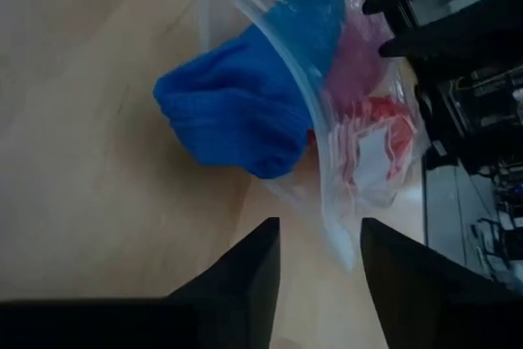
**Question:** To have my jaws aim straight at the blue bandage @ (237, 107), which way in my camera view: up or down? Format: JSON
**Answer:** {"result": "up"}

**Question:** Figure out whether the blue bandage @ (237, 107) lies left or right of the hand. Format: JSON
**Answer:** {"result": "left"}

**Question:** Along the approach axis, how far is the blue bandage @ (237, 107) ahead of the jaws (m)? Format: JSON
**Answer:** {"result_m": 0.016}

